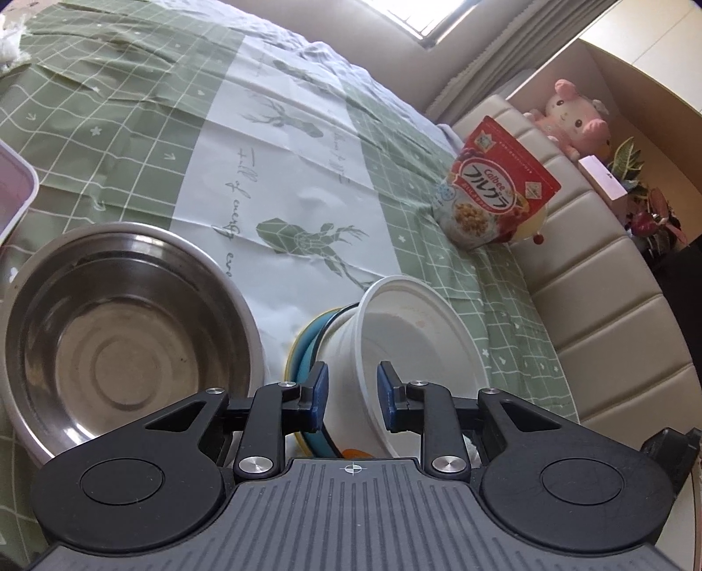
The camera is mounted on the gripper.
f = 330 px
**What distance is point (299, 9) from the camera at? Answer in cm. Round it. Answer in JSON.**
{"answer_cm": 143}

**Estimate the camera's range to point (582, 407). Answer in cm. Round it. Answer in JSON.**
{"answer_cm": 60}

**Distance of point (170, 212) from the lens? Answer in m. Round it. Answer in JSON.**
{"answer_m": 0.28}

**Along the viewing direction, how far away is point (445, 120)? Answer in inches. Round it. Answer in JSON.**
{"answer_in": 78}

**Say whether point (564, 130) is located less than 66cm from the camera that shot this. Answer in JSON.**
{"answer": false}

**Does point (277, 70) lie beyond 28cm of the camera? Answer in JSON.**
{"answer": true}

